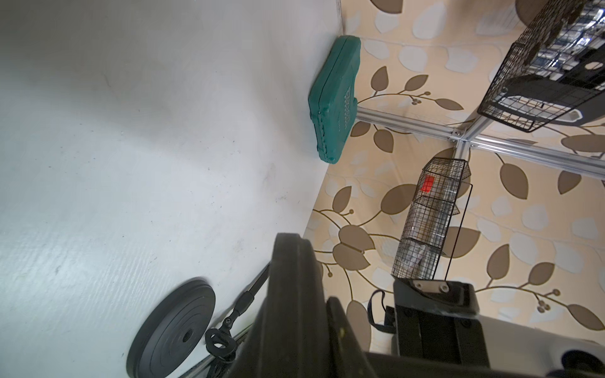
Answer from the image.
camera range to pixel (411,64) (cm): 56
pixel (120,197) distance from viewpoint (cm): 17
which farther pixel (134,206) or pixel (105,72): pixel (134,206)
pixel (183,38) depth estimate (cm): 18
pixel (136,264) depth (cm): 20
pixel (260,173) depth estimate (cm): 36
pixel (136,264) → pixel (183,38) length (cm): 20
